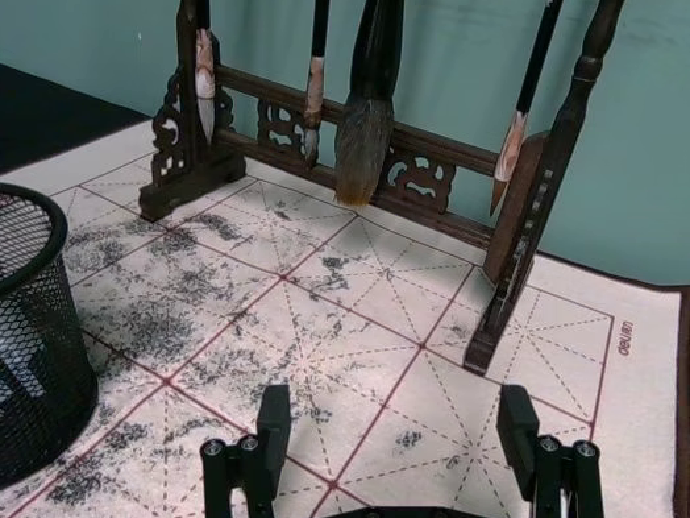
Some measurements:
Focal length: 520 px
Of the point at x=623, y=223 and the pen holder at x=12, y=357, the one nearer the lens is the pen holder at x=12, y=357.
